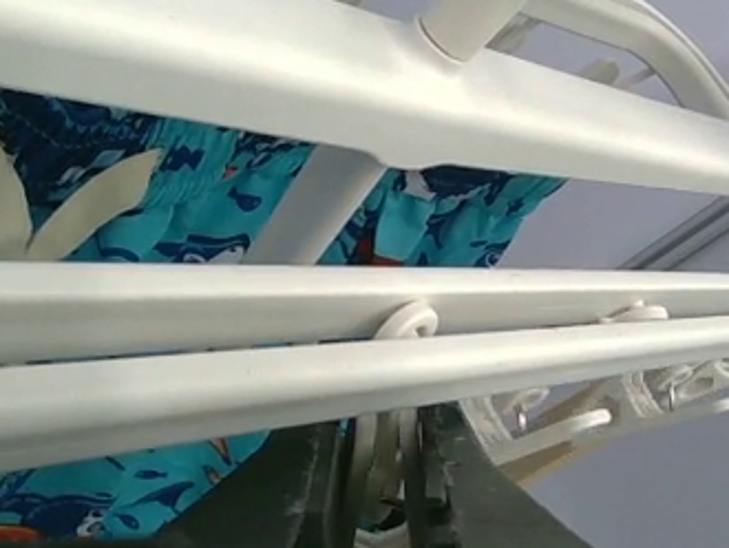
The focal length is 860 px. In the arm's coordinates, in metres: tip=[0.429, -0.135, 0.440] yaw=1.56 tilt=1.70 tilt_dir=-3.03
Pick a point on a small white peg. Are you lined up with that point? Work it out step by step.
Small white peg: pixel (392, 429)
Going straight down, the gripper lands at: (387, 413)
Gap right in the picture ≈ -0.011 m
Gap up in the picture ≈ -0.018 m
Picture right, in the arm's axes = (cos(yaw), sin(yaw)) = (cos(1.56), sin(1.56)) = (0.011, 1.000)
Picture up, in the arm's axes = (-sin(yaw), cos(yaw)) = (-1.000, 0.011)
Move = gap right × picture right + gap up × picture up = -0.011 × (0.011, 1.000) + (-0.018) × (-1.000, 0.011) = (0.018, -0.011) m
New position = tip + move = (0.429, -0.135) + (0.018, -0.011) = (0.447, -0.146) m
Distance to move = √(0.018² + (-0.011)²) = 0.021 m
Lined up (within 0.02 m)? 0.021 ≥ 0.02, so no
